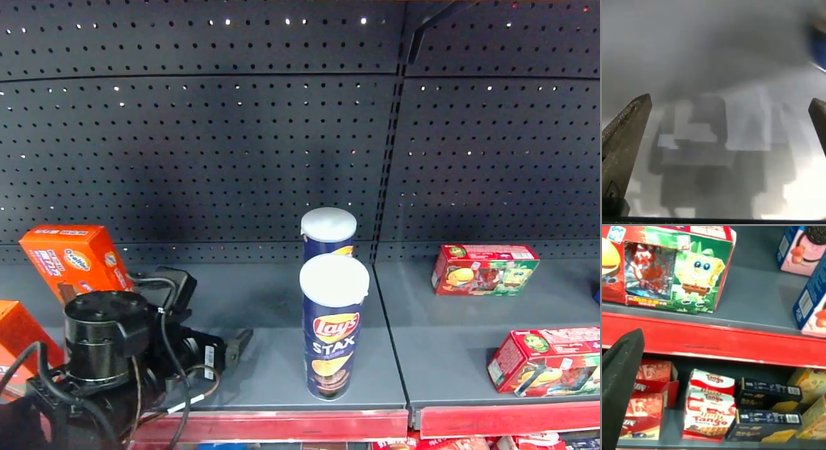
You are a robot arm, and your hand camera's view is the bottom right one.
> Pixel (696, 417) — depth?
~562 millimeters.
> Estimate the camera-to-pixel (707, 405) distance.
~549 millimeters.
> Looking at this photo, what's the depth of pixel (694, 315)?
~316 millimeters.
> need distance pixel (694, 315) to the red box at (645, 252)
~91 millimeters.
